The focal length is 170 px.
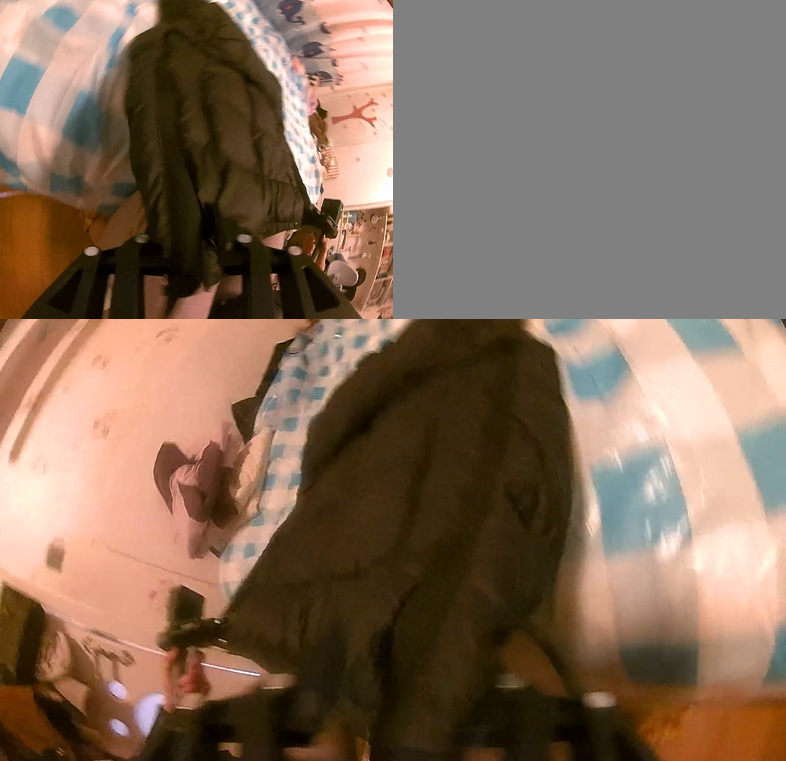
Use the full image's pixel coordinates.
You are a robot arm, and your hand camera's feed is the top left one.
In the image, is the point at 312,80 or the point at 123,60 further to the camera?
the point at 312,80

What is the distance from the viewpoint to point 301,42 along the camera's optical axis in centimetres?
90.2

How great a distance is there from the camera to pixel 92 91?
148 mm

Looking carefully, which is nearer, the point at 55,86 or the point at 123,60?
the point at 55,86

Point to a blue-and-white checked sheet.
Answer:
(41, 93)

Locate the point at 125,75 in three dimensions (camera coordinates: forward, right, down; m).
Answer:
(0.180, -0.087, -0.106)

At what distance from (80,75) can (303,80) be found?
1.439 metres

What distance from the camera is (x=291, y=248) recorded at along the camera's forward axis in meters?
0.064

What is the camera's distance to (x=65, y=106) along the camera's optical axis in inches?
4.99

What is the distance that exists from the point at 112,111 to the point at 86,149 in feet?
0.168

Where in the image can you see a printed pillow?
(303, 25)

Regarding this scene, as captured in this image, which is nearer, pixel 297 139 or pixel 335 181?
pixel 297 139

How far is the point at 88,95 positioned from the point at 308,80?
171.6 centimetres

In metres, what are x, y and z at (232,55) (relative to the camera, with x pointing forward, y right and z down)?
(0.179, 0.045, -0.128)

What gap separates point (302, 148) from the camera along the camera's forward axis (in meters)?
0.873

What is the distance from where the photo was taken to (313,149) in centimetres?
106.5

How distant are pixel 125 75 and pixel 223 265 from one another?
0.214m

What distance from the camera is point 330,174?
139.3 cm

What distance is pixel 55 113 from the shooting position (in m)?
0.120

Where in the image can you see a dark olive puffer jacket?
(206, 115)
